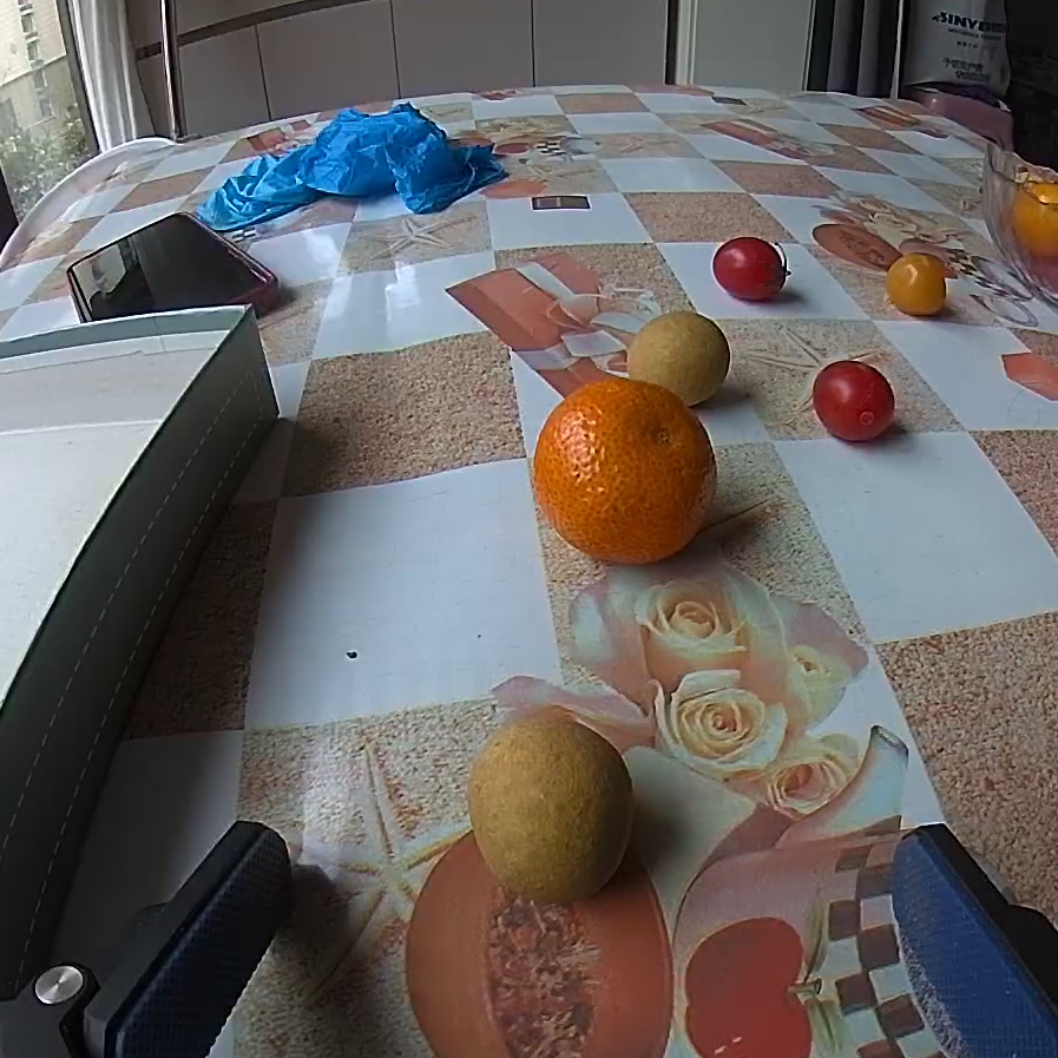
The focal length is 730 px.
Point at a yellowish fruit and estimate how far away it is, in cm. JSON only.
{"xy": [553, 796], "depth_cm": 9.8}
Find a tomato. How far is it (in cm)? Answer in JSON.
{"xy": [854, 402], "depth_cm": 17.1}
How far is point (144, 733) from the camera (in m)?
0.127
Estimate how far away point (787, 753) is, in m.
0.128
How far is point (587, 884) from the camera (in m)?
0.101
